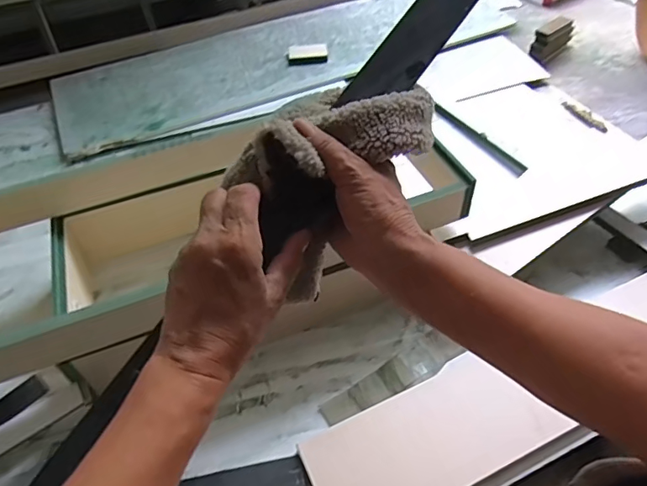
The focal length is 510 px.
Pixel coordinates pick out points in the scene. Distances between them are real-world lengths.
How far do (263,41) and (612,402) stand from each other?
117.8cm

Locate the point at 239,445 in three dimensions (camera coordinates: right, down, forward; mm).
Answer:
(-112, 268, 670)

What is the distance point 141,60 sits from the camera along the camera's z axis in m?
1.243

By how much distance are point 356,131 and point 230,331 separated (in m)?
0.160

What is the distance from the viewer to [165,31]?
1360mm

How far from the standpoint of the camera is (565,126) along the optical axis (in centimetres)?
104.1

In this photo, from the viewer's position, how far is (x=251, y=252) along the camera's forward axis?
31.2cm

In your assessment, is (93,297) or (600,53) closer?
(93,297)

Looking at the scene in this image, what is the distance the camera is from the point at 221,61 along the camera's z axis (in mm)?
1208

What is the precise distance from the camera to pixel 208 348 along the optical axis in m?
0.303

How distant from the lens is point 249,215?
1.053 feet

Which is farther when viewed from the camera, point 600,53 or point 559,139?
point 600,53

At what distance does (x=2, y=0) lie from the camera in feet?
3.899

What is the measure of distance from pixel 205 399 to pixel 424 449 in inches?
15.98

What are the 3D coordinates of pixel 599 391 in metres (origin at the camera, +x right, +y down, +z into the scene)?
(0.161, 0.087, 0.296)

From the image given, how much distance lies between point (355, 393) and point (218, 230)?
0.464 meters

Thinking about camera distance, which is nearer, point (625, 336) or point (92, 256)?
point (625, 336)

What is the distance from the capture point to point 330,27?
1.295 m

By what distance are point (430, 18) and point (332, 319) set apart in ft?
1.615

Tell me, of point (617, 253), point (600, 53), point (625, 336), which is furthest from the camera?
point (600, 53)

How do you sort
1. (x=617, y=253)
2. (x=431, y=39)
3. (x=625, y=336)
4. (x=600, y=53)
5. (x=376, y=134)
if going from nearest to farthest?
(x=625, y=336)
(x=376, y=134)
(x=431, y=39)
(x=617, y=253)
(x=600, y=53)

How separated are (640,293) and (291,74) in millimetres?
835

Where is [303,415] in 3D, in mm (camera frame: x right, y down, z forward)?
(-27, 237, 693)
